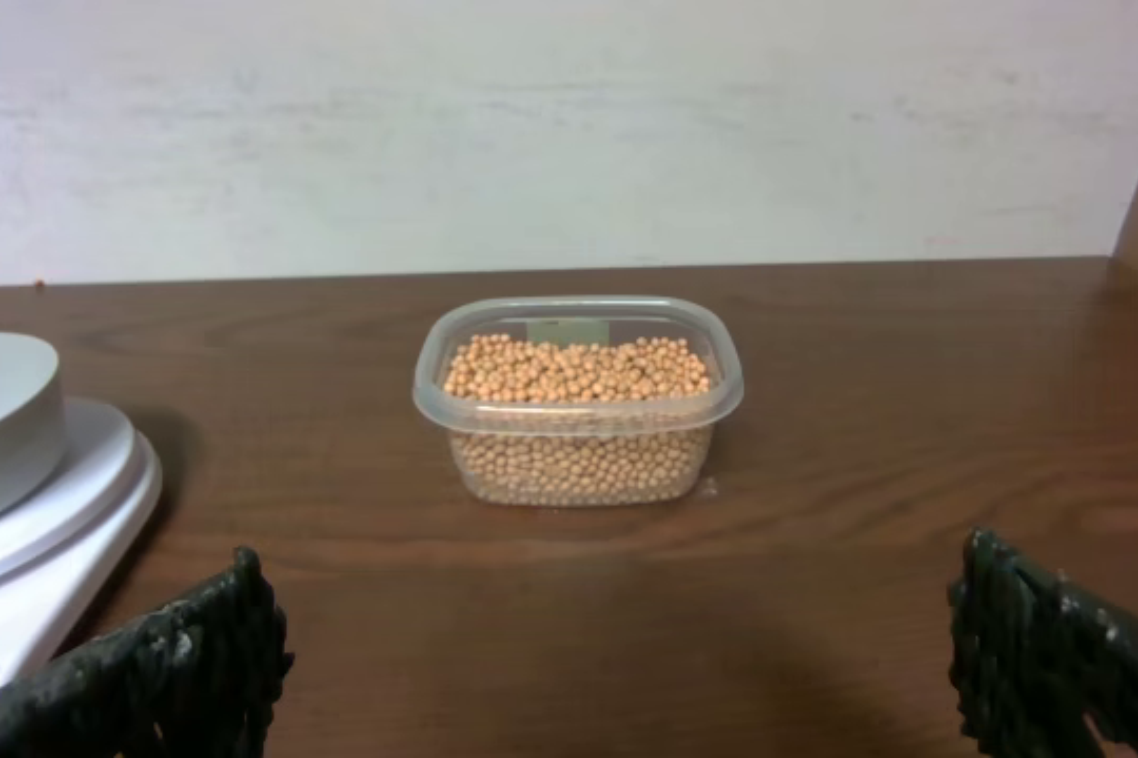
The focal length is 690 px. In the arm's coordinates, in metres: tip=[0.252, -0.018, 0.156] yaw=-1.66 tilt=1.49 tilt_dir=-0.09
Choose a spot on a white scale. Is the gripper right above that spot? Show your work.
White scale: at (26, 567)
Where the gripper would land: below the image
Gap right in the image ≈ -0.245 m
Gap up in the image ≈ 0.143 m
Image right, in the arm's axes = (cos(yaw), sin(yaw)) = (cos(-1.66), sin(-1.66)) = (-0.089, -0.996)
Image up, in the arm's axes = (-sin(yaw), cos(yaw)) = (0.996, -0.089)
Move = gap right * image right + gap up * image up = -0.245 * (-0.089, -0.996) + 0.143 * (0.996, -0.089) = (0.164, 0.231) m
Target = tip + move = (0.252, -0.018) + (0.164, 0.231) = (0.416, 0.213) m
Distance to move = sqrt(0.164^2 + 0.231^2) = 0.283 m
Lined up (within 0.02 m)? 0.283 >= 0.02, so no
